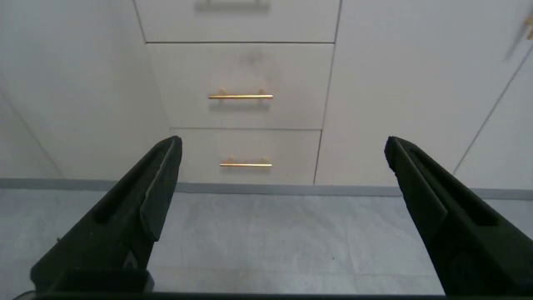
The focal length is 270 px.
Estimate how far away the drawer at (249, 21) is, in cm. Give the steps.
Actual size ≈ 40.8 cm
Edges: (141, 21), (336, 21)
Size in the image = 336 - 141 = 195 px
Depth = focal length · actual size / size in the image = 270 · 40.8 / 195 = 56.5 cm
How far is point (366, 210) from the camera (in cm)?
87.1
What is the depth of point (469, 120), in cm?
73.2
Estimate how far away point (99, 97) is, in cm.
69.7
